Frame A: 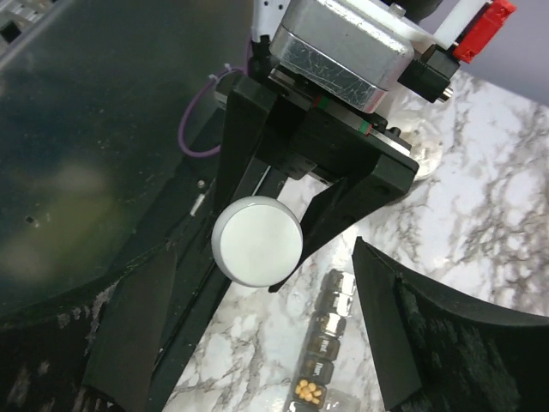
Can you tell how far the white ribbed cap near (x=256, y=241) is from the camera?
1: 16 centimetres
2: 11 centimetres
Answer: 1: 16 centimetres
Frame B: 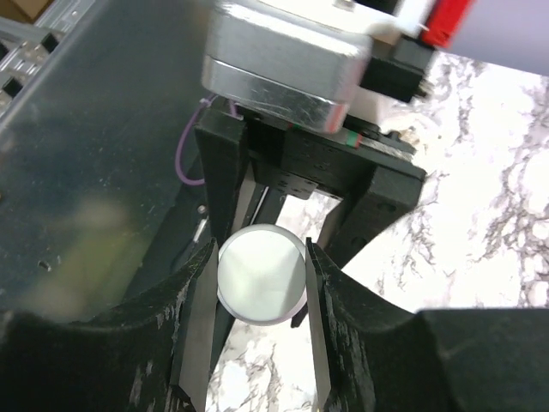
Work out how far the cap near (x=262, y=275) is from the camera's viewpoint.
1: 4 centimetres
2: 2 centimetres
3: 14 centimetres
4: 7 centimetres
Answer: 3: 14 centimetres
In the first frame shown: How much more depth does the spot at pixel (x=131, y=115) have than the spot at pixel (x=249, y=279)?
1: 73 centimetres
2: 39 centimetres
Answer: 2: 39 centimetres
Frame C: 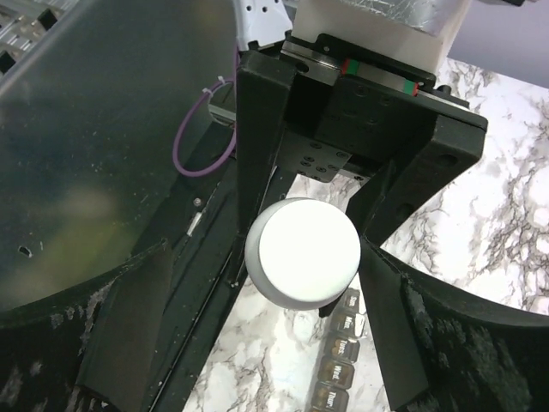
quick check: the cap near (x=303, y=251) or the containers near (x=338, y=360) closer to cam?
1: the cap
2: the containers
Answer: 1: the cap
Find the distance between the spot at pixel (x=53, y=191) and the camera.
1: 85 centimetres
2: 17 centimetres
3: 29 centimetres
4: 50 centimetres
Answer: 4: 50 centimetres
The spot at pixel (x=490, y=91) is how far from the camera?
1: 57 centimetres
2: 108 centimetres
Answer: 1: 57 centimetres
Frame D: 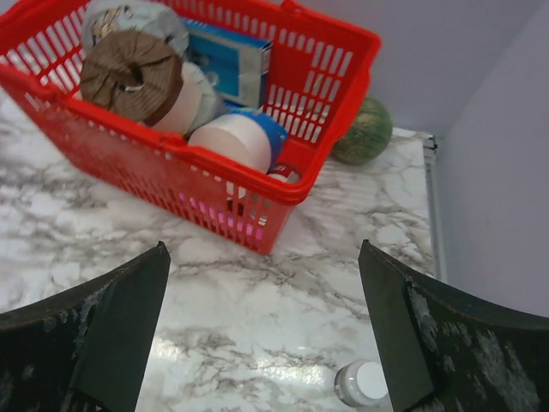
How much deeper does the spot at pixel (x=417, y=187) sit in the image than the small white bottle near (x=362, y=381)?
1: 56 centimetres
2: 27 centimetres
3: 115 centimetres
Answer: 2: 27 centimetres
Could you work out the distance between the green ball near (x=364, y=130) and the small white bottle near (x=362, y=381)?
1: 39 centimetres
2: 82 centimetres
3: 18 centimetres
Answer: 1: 39 centimetres
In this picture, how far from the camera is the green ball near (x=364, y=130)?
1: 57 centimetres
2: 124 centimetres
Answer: 1: 57 centimetres
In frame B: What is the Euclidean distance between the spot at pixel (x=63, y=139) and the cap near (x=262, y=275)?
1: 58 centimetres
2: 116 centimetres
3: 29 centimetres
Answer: 1: 58 centimetres
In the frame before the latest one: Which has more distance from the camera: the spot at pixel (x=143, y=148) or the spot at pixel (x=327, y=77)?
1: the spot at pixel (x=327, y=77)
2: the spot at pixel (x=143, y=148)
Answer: 2: the spot at pixel (x=143, y=148)
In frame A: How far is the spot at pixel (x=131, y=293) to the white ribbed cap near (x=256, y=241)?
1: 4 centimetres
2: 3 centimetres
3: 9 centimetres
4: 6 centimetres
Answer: 4: 6 centimetres
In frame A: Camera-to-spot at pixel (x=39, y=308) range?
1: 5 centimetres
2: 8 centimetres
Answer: 2: 8 centimetres
